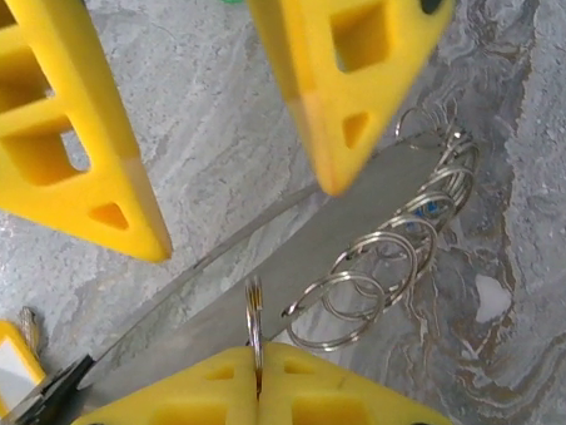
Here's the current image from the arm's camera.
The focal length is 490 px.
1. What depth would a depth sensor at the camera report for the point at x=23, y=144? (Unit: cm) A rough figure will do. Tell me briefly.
I'd estimate 7 centimetres.
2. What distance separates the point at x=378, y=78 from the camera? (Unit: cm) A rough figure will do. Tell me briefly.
It's 8 centimetres away.
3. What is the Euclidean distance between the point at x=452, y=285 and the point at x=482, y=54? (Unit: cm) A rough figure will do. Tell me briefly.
13 centimetres or so.
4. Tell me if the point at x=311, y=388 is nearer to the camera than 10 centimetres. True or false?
true
